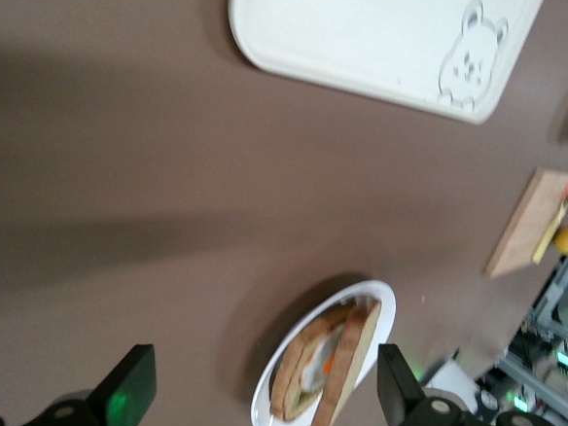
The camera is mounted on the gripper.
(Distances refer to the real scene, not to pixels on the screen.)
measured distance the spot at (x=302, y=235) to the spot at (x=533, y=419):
268 millimetres
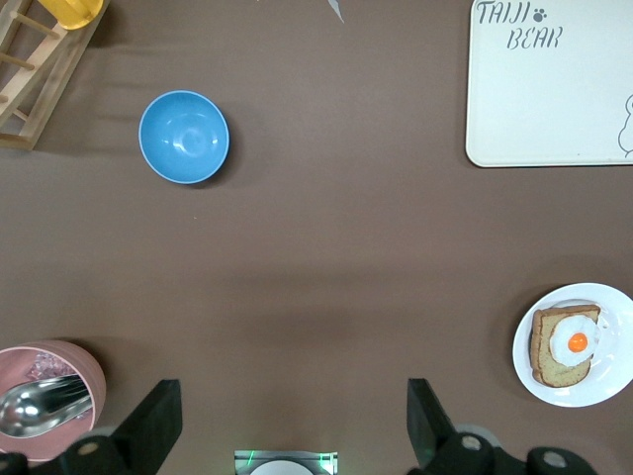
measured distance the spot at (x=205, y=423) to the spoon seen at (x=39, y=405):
267 millimetres
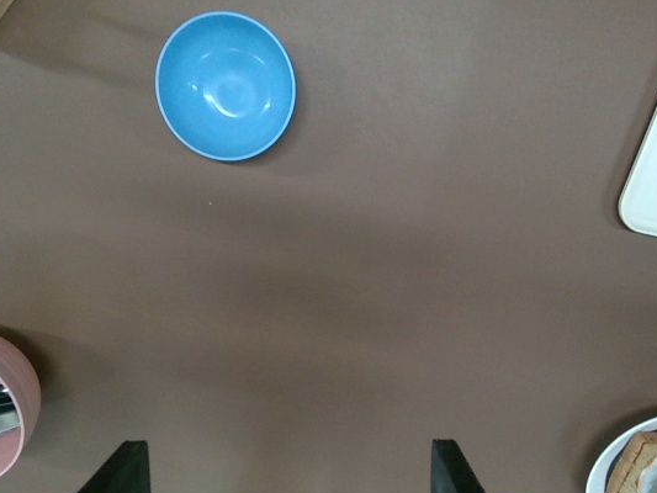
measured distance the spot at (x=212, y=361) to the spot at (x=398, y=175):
319 millimetres
